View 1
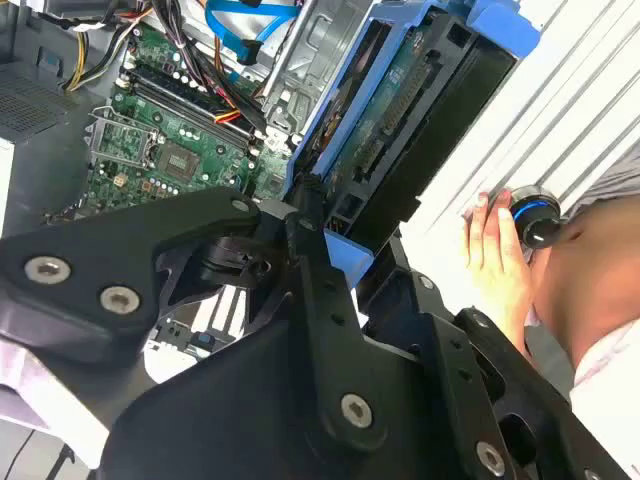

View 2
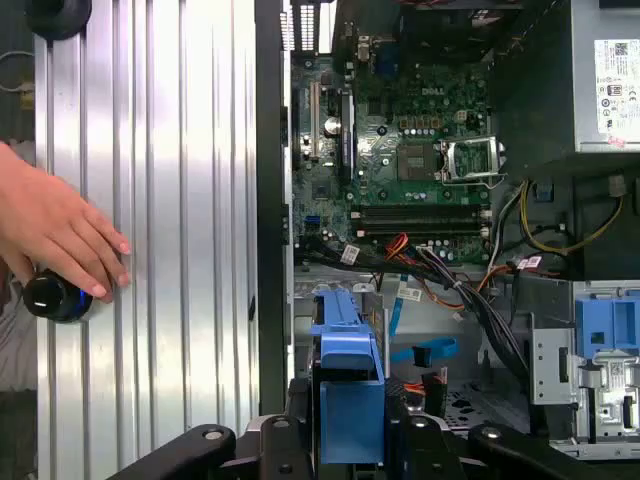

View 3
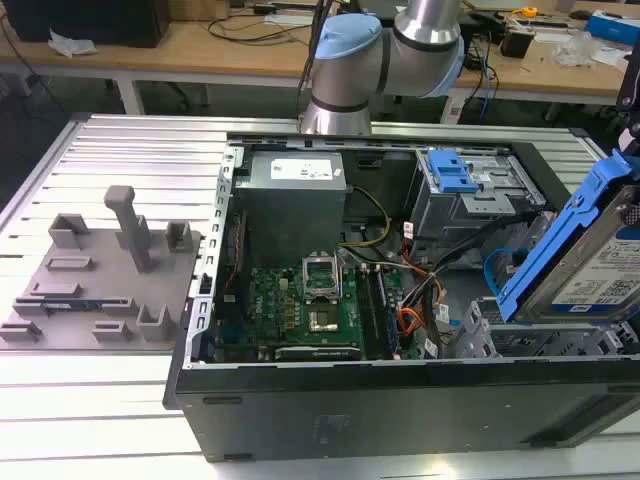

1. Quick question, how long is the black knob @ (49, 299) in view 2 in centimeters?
6.5
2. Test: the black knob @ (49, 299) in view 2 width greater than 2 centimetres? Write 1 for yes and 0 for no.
1
